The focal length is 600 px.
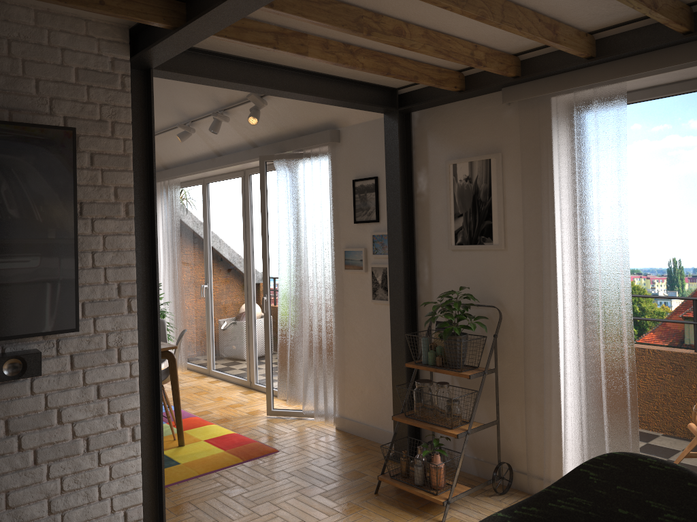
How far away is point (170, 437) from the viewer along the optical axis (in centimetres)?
465

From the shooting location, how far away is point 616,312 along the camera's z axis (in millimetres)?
3063

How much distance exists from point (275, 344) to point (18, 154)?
125 inches

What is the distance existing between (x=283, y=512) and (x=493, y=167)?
232 centimetres

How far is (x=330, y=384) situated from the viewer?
476cm

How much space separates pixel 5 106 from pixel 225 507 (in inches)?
94.5

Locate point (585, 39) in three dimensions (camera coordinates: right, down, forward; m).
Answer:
(1.17, -0.97, 2.97)

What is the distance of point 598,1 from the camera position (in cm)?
260

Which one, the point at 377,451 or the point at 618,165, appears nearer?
the point at 618,165

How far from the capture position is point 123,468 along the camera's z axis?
2649 mm

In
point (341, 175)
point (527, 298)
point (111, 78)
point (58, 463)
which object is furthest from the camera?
point (341, 175)

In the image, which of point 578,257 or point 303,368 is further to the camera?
point 303,368

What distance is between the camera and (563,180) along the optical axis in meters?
3.25

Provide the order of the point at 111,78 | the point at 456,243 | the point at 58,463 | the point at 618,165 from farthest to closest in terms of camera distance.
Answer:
1. the point at 456,243
2. the point at 618,165
3. the point at 111,78
4. the point at 58,463

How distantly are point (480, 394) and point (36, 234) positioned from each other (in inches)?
94.3

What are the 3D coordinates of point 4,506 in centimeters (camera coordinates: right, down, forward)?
(-134, 105, 234)

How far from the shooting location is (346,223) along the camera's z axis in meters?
4.67

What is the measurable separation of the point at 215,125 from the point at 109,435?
3.30 metres

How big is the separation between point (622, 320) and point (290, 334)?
271 cm

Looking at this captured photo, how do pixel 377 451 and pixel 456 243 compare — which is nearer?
pixel 456 243

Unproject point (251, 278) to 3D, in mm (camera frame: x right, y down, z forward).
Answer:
(-986, 437, 6129)

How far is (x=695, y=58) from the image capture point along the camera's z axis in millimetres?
2712

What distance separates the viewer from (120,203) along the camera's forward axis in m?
2.67
